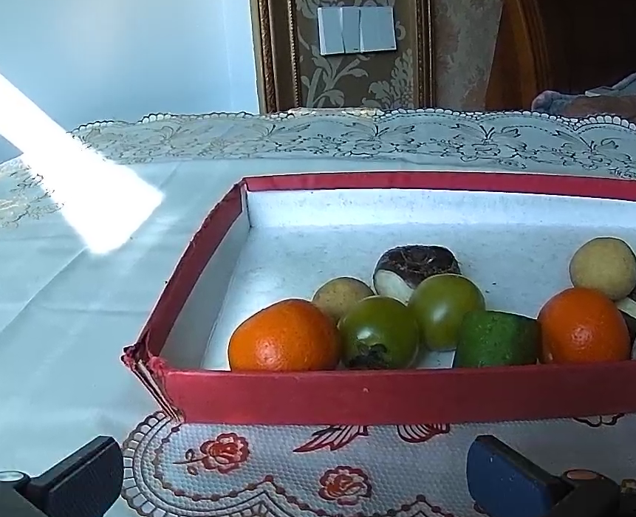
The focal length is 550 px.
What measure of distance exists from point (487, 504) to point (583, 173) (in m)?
0.426

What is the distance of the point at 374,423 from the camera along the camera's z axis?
19.6 cm

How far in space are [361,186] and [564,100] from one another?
1.052 meters

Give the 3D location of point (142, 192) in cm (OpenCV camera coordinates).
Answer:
(-14.7, -5.8, 45.0)

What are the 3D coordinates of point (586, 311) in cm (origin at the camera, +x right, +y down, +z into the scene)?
(10.1, 1.8, 19.0)

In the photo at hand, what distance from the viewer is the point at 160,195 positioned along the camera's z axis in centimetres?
44.3

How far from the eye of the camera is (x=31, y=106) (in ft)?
2.541

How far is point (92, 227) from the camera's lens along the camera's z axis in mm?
391

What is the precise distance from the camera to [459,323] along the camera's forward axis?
226 mm

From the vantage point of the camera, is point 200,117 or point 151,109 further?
point 151,109

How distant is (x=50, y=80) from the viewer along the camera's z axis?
2.544ft

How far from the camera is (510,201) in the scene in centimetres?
34.6

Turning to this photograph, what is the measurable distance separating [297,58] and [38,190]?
0.572 m

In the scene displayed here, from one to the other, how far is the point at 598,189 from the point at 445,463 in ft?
0.809

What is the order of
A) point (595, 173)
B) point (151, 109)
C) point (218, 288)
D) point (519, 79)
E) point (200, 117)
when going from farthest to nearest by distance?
point (519, 79), point (151, 109), point (200, 117), point (595, 173), point (218, 288)

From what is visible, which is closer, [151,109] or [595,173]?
[595,173]

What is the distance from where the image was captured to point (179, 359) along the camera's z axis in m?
0.221

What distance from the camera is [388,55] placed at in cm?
103.5

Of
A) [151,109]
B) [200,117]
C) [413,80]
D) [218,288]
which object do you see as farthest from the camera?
[413,80]

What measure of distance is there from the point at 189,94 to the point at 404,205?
0.646 metres

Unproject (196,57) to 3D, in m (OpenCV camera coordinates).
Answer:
(-0.199, -0.339, 0.867)

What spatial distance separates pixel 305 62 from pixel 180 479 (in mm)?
874

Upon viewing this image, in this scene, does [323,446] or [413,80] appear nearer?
[323,446]
